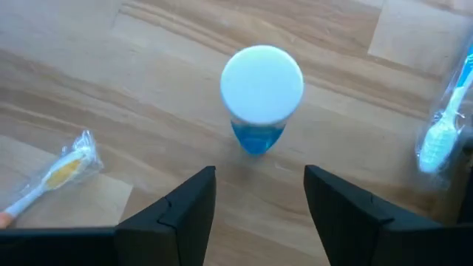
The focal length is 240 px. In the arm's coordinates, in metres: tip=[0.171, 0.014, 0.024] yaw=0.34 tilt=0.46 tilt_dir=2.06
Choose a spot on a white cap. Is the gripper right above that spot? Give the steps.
White cap: at (261, 93)
Where the gripper would land: (263, 168)
Gap right in the picture ≈ -0.002 m
Gap up in the picture ≈ 0.024 m
Picture right, in the arm's axes = (cos(yaw), sin(yaw)) = (cos(0.34), sin(0.34)) = (0.943, 0.333)
Picture up, in the arm's axes = (-sin(yaw), cos(yaw)) = (-0.333, 0.943)
Move = gap right · picture right + gap up · picture up = -0.002 · (0.943, 0.333) + 0.024 · (-0.333, 0.943) = (-0.010, 0.022) m
Goal = tip + move = (0.171, 0.014) + (-0.010, 0.022) = (0.161, 0.036) m
Length of the move = √((-0.010)² + 0.022²) = 0.024 m
Lined up (within 0.02 m)? 0.024 ≥ 0.02, so no
